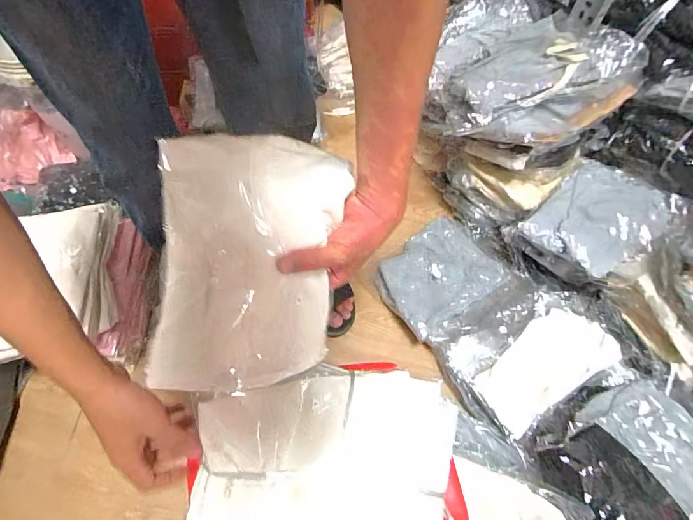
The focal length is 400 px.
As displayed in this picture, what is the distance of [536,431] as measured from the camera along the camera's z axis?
2.171 feet

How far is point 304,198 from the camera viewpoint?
40.7 cm

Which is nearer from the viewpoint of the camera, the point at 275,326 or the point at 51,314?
the point at 51,314

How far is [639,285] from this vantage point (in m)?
0.72

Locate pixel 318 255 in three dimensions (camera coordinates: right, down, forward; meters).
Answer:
(-0.029, -0.004, 0.394)

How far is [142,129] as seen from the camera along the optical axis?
46.0 cm

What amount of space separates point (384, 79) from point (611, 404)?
610 millimetres

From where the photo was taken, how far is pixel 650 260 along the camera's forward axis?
2.334 feet

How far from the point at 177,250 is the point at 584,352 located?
0.68m

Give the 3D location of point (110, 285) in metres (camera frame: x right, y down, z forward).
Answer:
(-0.436, 0.046, 0.686)

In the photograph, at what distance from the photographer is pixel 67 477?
2.284 ft

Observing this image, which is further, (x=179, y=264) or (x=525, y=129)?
(x=525, y=129)

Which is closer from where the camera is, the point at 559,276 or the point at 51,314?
the point at 51,314

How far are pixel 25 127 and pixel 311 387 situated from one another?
1049 millimetres

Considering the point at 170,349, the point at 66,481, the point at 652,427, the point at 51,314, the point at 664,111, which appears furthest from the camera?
the point at 664,111

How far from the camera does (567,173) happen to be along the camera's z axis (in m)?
0.81

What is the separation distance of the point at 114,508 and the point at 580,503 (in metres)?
0.75

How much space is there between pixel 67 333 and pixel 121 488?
534 mm

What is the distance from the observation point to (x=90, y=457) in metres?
0.71

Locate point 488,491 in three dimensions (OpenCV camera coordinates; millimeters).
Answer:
(207, 345, 615)

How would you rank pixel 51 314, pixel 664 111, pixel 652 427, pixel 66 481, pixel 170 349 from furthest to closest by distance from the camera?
pixel 664 111 > pixel 66 481 > pixel 652 427 > pixel 170 349 > pixel 51 314

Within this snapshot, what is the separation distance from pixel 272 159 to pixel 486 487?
1.869 ft

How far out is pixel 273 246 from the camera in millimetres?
383
